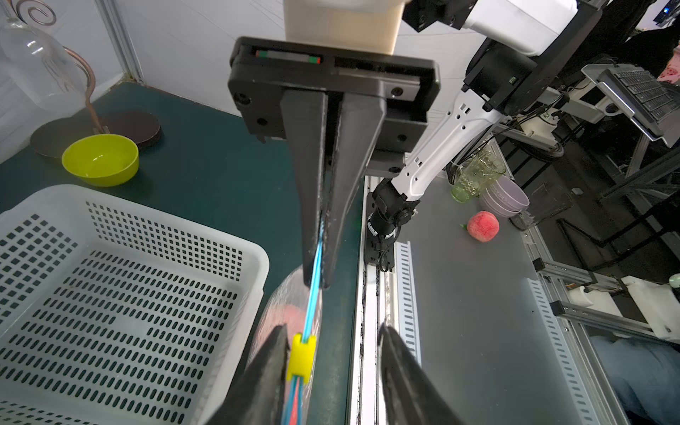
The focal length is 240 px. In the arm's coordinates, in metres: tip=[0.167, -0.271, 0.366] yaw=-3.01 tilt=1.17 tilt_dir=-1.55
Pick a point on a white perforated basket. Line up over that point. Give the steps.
White perforated basket: at (242, 253)
Where the gripper would land: (279, 394)
Error right in the picture ≈ -0.089 m
Error up in the picture ≈ 0.165 m
Picture right, in the arm's axes = (cos(yaw), sin(yaw)) = (cos(-3.01), sin(-3.01)) = (-0.991, -0.131)
Picture up, in the arm's axes = (-sin(yaw), cos(yaw)) = (0.131, -0.991)
Move = error right · picture right + error up · picture up = -0.089 · (-0.991, -0.131) + 0.165 · (0.131, -0.991) = (0.110, -0.152) m
Target = tip + move = (0.167, -0.271) + (0.110, -0.152) = (0.277, -0.423) m
Distance to move = √(0.110² + (-0.152)²) = 0.188 m
Lined up already (within 0.02 m)? 0.188 ≥ 0.02, so no
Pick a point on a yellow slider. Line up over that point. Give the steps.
Yellow slider: at (302, 354)
Where the gripper would land: (279, 394)
Error right in the picture ≈ -0.014 m (as if seen from straight overhead; perspective puts the point's pixel right of the landing spot)
Error up in the picture ≈ -0.006 m (as if seen from straight overhead; perspective puts the point's pixel above the landing spot)
Picture right, in the arm's axes = (cos(yaw), sin(yaw)) = (cos(-3.01), sin(-3.01)) = (-0.991, -0.131)
Picture up, in the arm's axes = (-sin(yaw), cos(yaw)) = (0.131, -0.991)
Move = error right · picture right + error up · picture up = -0.014 · (-0.991, -0.131) + (-0.006) · (0.131, -0.991) = (0.013, 0.008) m
Target = tip + move = (0.167, -0.271) + (0.013, 0.008) = (0.180, -0.263) m
Distance to move = √(0.013² + 0.008²) = 0.015 m
Lined up already (within 0.02 m)? 0.015 < 0.02, so yes
